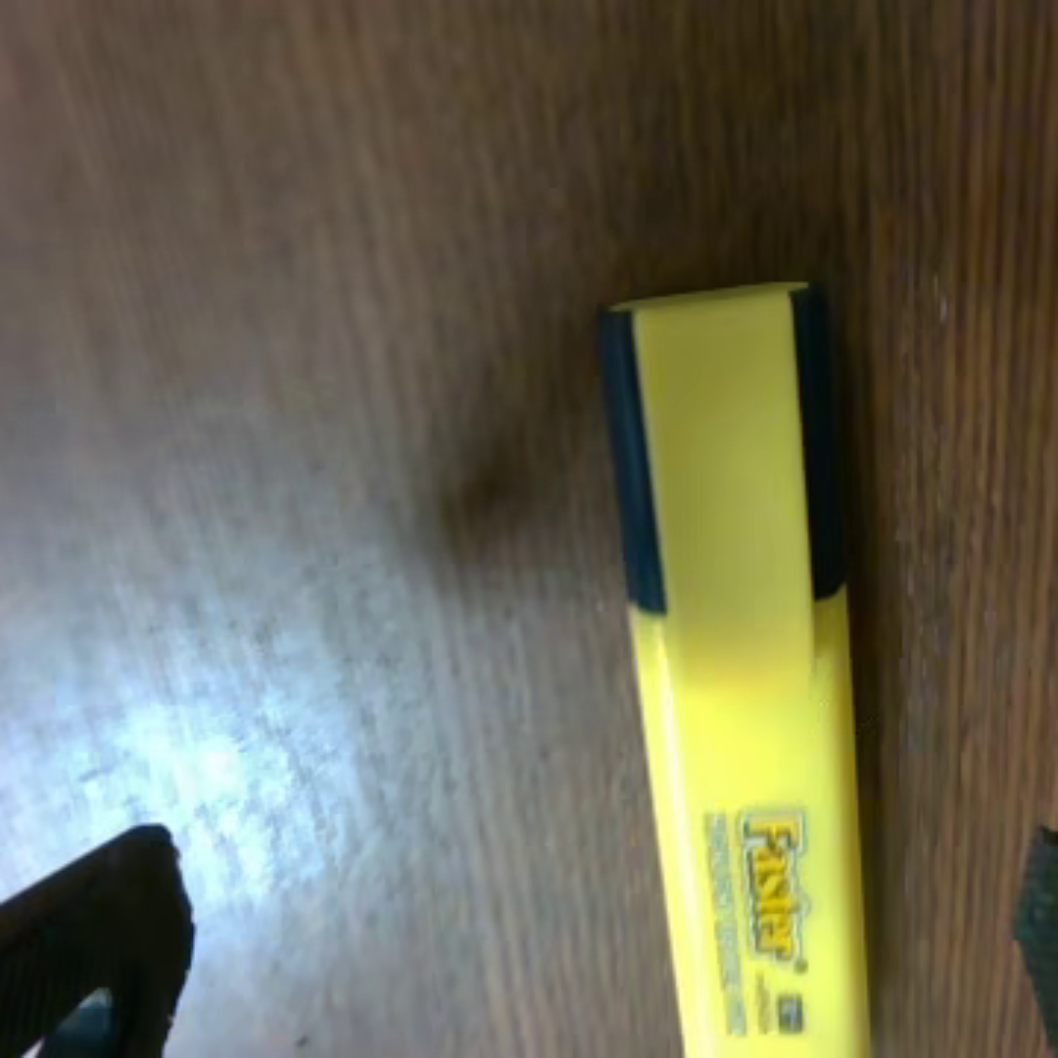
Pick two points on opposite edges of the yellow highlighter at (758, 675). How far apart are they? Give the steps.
Physical span ≈ 2.4 cm
Endpoints: (640, 686), (847, 667)
Apparent span = √((847 − 640)² + (686 − 667)²) = 208 px
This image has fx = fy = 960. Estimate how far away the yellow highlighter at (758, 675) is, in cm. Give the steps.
Depth = focal length × physical span / apparent span = 960 × 2.4 / 208 = 11.1 cm
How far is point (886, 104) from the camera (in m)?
0.103
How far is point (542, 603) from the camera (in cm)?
12.4
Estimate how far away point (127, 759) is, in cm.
13.6
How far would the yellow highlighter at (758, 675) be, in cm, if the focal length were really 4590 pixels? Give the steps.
Depth = focal length × physical span / apparent span = 4590 × 2.4 / 208 = 53.0 cm
